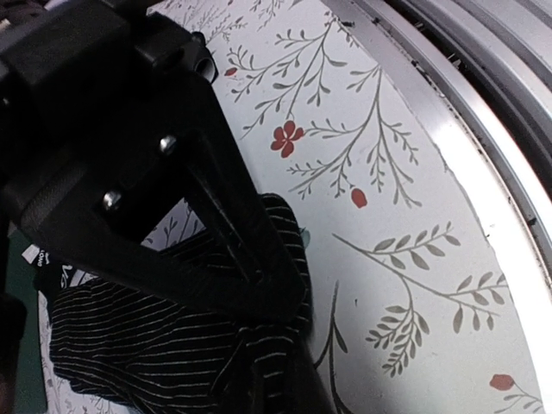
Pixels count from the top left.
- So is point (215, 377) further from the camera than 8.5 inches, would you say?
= No
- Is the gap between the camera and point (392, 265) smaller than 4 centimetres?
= No
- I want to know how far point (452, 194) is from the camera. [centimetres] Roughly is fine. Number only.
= 9
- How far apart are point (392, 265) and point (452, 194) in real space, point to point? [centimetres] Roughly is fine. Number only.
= 3
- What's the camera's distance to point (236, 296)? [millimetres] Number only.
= 81
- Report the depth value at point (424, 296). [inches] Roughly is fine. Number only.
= 3
